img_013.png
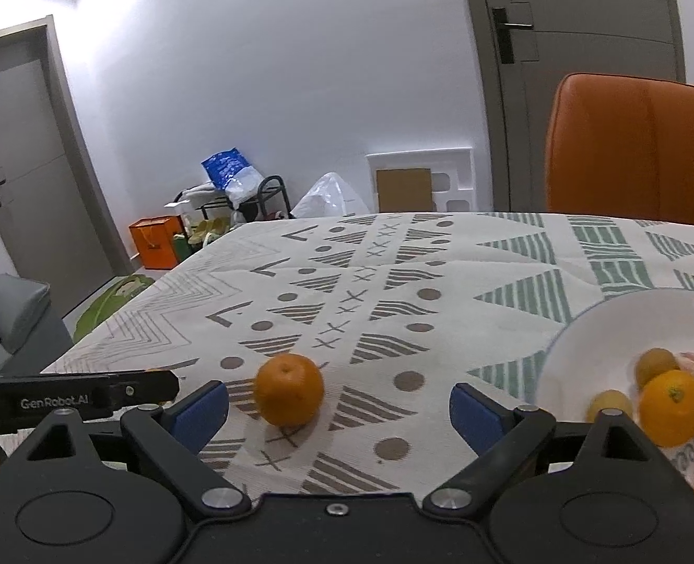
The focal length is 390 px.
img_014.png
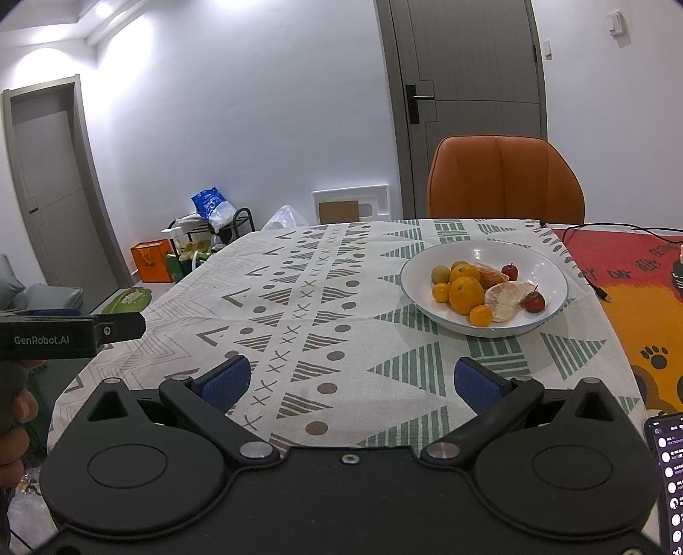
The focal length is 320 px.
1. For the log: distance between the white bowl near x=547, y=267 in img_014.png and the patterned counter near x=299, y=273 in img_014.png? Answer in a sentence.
The real-world distance between the white bowl near x=547, y=267 in img_014.png and the patterned counter near x=299, y=273 in img_014.png is approximately 14.3 in.
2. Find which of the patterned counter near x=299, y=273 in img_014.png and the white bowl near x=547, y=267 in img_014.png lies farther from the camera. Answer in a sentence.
Of the patterned counter near x=299, y=273 in img_014.png and the white bowl near x=547, y=267 in img_014.png, the more remote from the camera is the patterned counter.
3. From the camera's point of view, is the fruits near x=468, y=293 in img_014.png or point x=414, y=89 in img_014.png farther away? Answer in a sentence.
Of point x=414, y=89 in img_014.png and the fruits near x=468, y=293 in img_014.png, the camera is farther from point x=414, y=89 in img_014.png.
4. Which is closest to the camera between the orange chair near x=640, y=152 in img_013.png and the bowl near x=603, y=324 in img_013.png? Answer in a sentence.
Between the orange chair near x=640, y=152 in img_013.png and the bowl near x=603, y=324 in img_013.png, the one closer to the camera is the bowl.
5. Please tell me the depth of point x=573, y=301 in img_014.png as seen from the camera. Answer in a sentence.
The camera is separated from point x=573, y=301 in img_014.png by 12.8 in.
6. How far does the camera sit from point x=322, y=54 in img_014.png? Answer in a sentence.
Point x=322, y=54 in img_014.png is at a depth of 57.9 in.
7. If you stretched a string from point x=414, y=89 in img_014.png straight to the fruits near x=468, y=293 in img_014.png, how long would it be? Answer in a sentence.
The vector from point x=414, y=89 in img_014.png to the fruits near x=468, y=293 in img_014.png has a length of 62.4 in.
